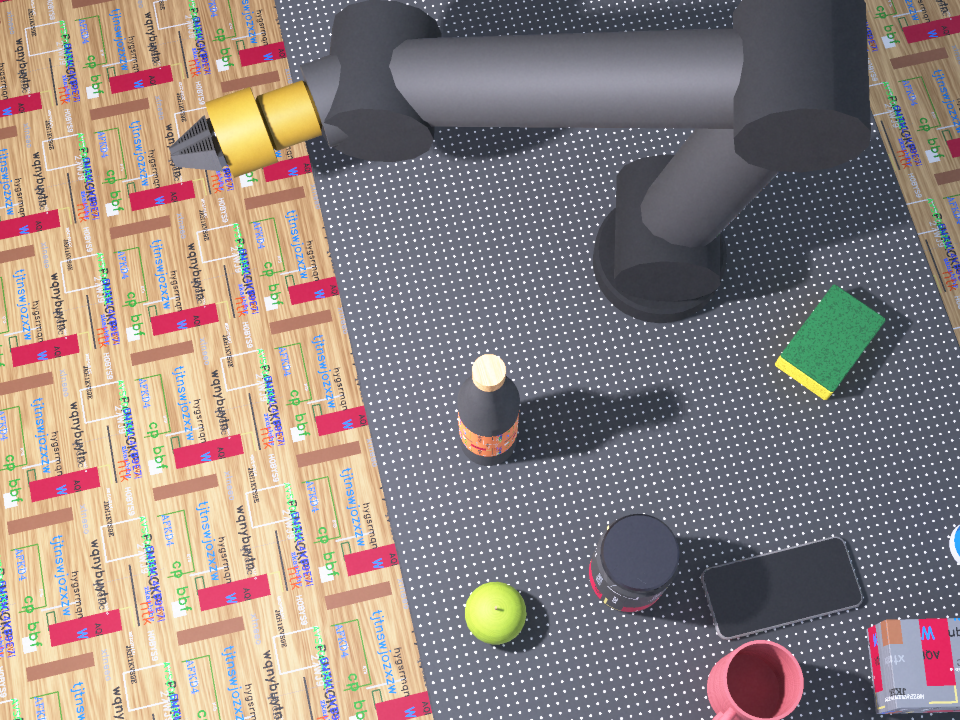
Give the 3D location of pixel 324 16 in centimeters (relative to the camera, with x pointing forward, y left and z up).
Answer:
(159.0, 18.3, 40.4)

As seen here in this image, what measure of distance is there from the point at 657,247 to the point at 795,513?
315 mm

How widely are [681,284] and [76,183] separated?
1.258m

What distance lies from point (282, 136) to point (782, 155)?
0.478m

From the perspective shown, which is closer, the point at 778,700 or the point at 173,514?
the point at 778,700

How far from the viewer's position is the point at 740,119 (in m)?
1.079

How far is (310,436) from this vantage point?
6.952ft

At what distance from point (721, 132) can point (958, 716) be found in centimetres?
63.1

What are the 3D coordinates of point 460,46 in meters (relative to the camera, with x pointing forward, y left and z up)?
(1.241, 0.018, 0.288)

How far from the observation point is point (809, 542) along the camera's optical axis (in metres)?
1.383

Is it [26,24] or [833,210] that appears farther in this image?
[26,24]

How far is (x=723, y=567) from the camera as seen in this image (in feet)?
4.506

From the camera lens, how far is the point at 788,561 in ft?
4.512

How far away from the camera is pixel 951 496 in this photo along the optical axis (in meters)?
1.405

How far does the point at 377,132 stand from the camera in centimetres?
130.0

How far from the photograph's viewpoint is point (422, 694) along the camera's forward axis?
1.993 metres

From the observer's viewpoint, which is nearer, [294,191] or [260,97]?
[260,97]
